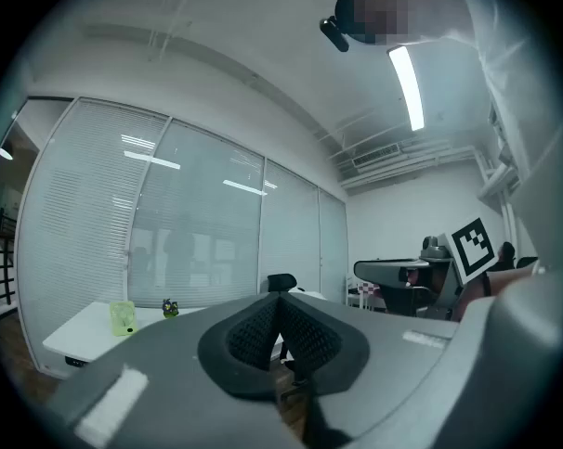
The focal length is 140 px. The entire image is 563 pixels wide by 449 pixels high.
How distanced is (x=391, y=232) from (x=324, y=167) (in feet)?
5.93

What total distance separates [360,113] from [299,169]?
1471 mm

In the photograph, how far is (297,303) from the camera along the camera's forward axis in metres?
0.09

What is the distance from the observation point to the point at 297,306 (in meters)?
0.08

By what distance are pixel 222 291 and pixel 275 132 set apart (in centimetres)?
202.1

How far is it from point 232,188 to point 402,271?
131.2 centimetres

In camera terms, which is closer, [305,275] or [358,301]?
[305,275]

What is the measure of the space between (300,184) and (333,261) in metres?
1.36

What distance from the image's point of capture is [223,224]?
3.712 ft

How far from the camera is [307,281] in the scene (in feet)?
5.68

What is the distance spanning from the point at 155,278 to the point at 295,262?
53.98 inches

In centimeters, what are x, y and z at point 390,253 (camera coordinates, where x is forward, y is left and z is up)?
(220.1, -203.0, -54.9)

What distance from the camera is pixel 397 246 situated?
2.15 meters

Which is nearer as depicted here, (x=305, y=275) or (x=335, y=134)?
(x=305, y=275)

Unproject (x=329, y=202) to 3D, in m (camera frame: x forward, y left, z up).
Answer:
(2.429, -0.859, 0.393)

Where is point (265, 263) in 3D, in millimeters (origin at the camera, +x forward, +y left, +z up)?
(1352, 161, -391)

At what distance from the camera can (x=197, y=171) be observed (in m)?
1.03

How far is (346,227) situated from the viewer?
281.8cm

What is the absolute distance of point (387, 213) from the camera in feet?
7.88

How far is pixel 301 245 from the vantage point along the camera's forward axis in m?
1.75

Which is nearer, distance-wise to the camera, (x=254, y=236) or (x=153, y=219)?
(x=153, y=219)

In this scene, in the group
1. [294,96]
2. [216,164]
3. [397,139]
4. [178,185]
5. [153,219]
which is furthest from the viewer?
[397,139]

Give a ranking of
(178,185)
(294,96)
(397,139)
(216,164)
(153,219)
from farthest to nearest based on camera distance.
(397,139) → (294,96) → (216,164) → (178,185) → (153,219)
